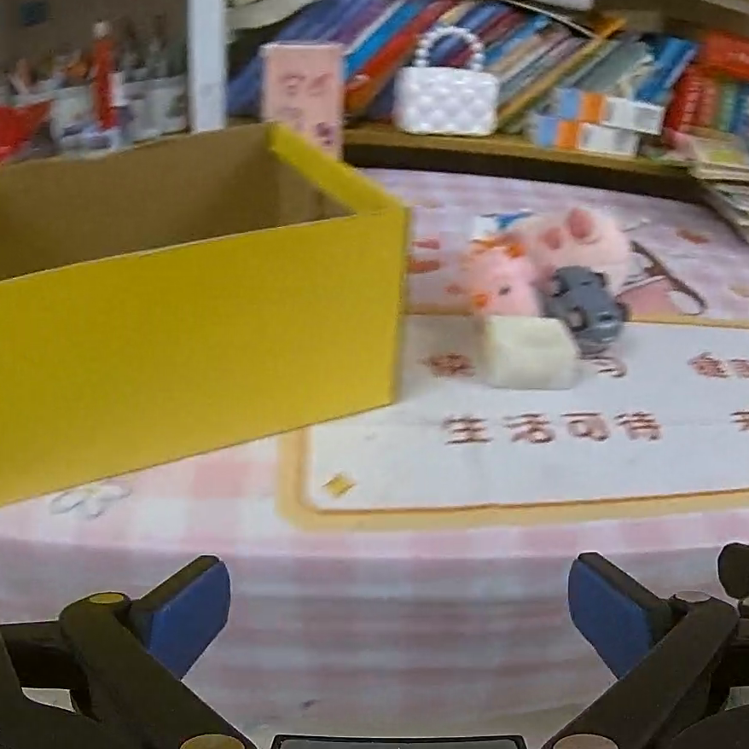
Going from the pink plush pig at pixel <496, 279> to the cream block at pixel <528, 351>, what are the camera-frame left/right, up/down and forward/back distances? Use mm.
Right: 13 millimeters, down: 52 millimeters and back: 38 millimeters
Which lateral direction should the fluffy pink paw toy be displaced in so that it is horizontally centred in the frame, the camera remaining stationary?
Left
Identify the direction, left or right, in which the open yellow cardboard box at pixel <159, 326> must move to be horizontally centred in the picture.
Right
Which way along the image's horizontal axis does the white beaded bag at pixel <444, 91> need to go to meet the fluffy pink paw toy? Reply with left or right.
Right
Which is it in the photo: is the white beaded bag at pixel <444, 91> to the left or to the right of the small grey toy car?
Left
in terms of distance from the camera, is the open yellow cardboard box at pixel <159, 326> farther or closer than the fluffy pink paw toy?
Closer
